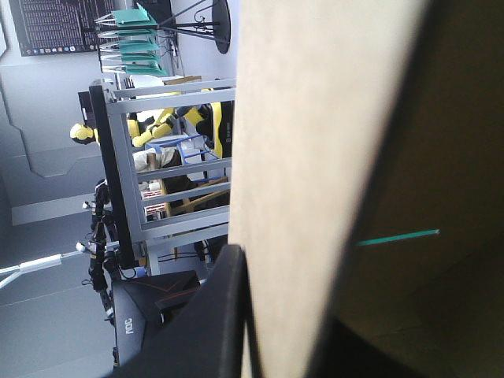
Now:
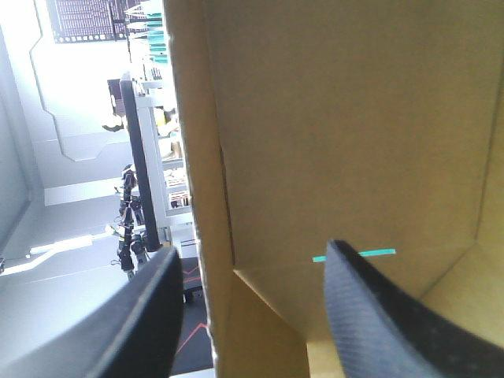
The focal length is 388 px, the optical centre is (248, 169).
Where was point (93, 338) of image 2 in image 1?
on the gripper
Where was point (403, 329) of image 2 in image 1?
on the gripper
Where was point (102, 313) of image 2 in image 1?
on the gripper
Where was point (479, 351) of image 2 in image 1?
on the gripper
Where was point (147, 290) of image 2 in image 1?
on the gripper
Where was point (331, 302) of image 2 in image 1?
on the gripper
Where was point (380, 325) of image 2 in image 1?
on the gripper
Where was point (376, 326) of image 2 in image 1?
on the gripper
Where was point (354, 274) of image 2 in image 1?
on the gripper
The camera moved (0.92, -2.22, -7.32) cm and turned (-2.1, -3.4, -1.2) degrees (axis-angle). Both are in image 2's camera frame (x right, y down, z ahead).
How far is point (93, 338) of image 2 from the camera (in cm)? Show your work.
Match in image 1: it moves with the camera, so can't triangulate
Depth ≈ 7.0 cm
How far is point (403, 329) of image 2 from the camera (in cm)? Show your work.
Match in image 1: it moves with the camera, so can't triangulate
Depth ≈ 7.1 cm
